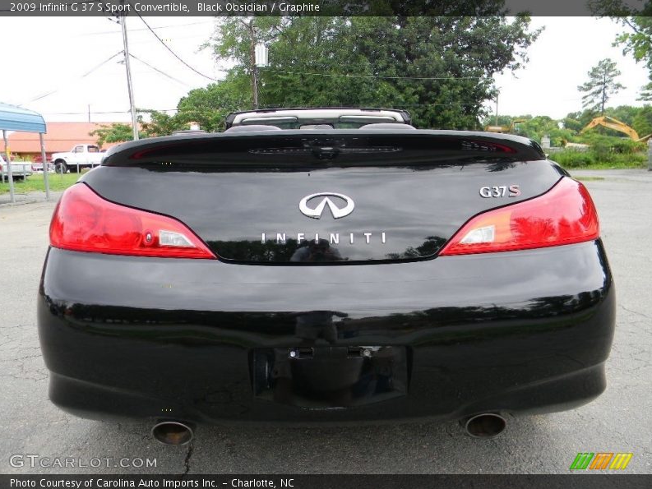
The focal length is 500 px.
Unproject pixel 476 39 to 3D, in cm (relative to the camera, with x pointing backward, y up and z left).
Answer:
(-2799, 1141, -839)

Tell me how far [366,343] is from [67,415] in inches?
65.0

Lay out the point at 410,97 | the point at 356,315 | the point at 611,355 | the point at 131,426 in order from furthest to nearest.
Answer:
the point at 410,97 → the point at 611,355 → the point at 131,426 → the point at 356,315

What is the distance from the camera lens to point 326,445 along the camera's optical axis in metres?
2.02

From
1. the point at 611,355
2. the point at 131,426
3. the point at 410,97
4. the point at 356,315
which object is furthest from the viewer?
the point at 410,97

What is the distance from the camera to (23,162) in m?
22.4

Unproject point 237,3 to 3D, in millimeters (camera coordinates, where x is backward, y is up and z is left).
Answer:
(-32424, 15553, 5731)

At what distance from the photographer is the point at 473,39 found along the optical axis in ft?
91.9

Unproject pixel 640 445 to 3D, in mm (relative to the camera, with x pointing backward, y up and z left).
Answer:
(-1993, -797, -1249)

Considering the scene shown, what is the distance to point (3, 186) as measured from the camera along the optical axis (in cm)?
1893

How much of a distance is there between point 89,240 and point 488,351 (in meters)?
1.26

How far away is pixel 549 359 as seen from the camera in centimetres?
149

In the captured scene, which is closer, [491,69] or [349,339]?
[349,339]

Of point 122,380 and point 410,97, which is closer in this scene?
point 122,380

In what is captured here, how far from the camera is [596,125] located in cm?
4546

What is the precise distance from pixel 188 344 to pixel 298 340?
0.31 metres

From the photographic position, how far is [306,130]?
1661mm

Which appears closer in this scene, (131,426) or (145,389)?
(145,389)

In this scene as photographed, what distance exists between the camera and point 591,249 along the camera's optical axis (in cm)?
161

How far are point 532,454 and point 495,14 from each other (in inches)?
1275

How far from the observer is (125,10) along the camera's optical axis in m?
22.4

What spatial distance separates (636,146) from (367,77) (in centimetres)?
1813

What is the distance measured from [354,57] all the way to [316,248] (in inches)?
1098
